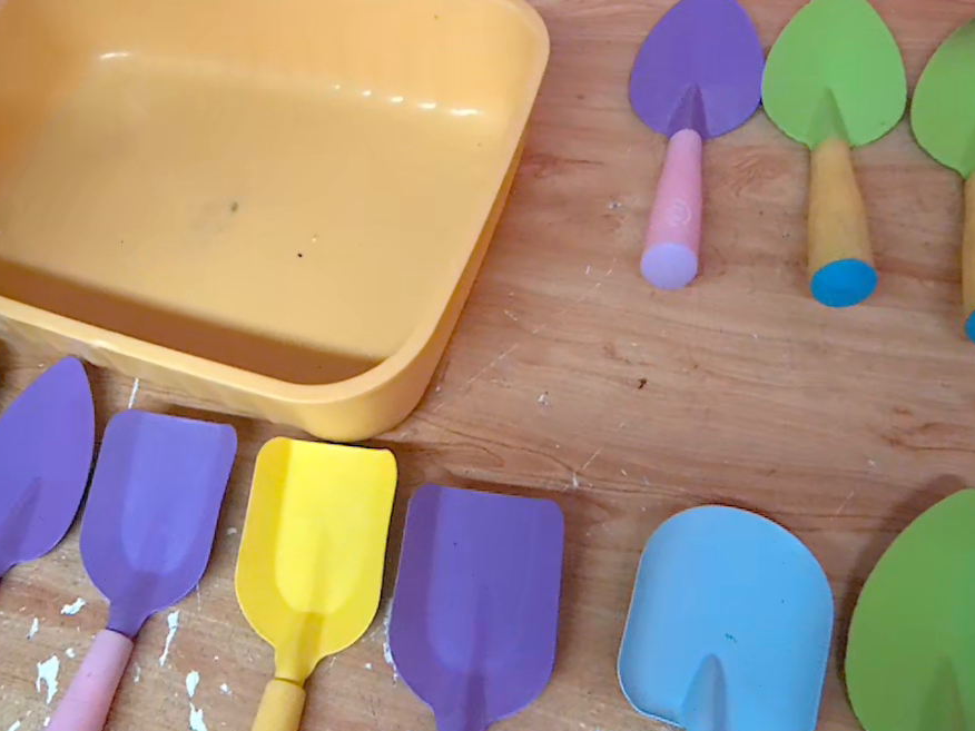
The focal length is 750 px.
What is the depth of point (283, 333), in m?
0.409
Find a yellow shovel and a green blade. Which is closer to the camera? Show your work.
Yellow shovel: pixel (322, 489), depth ≈ 34.9 cm
Green blade: pixel (834, 77), depth ≈ 41.7 cm
Depths: 34.9 < 41.7
Answer: yellow shovel
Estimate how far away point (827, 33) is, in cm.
42.4
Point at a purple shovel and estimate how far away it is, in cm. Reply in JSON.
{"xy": [700, 58], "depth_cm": 43.7}
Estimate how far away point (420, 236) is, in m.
0.423
